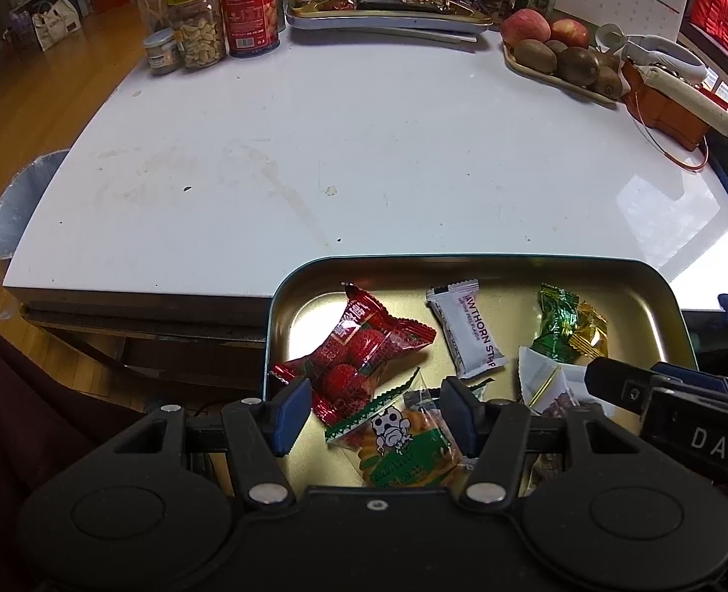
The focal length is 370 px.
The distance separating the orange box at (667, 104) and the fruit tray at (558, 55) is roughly 19.5 centimeters.
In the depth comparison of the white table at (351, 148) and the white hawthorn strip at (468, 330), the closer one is the white hawthorn strip.
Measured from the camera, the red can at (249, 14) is 36.3 centimeters away.
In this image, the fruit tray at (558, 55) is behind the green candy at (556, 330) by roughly 16.2 centimeters.
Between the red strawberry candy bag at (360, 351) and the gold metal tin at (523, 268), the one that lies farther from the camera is the gold metal tin.
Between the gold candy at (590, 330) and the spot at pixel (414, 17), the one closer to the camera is the gold candy at (590, 330).
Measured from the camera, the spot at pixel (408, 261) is 23.2 centimeters away.
